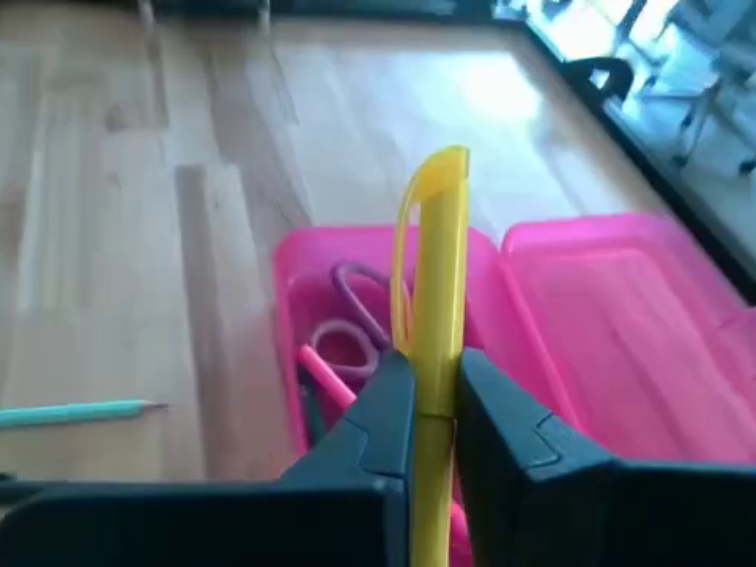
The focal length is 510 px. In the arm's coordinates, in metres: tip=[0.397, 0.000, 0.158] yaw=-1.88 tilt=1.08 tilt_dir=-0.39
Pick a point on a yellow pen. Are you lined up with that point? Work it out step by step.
Yellow pen: at (437, 237)
Going straight down, the gripper lands at: (428, 372)
Offset right in the picture ~ -0.004 m
Offset up in the picture ~ 0.015 m
Picture right, in the arm's axes = (cos(yaw), sin(yaw)) = (cos(-1.88), sin(-1.88)) = (-0.304, -0.953)
Picture up, in the arm's axes = (-sin(yaw), cos(yaw)) = (0.953, -0.304)
Move = offset right * picture right + offset up * picture up = -0.004 * (-0.304, -0.953) + 0.015 * (0.953, -0.304) = (0.016, -0.001) m
Target = tip + move = (0.397, 0.000) + (0.016, -0.001) = (0.413, -0.001) m
Distance to move = sqrt(0.016**2 + (-0.001)**2) = 0.016 m
Lined up (within 0.02 m)? 0.016 < 0.02, so yes
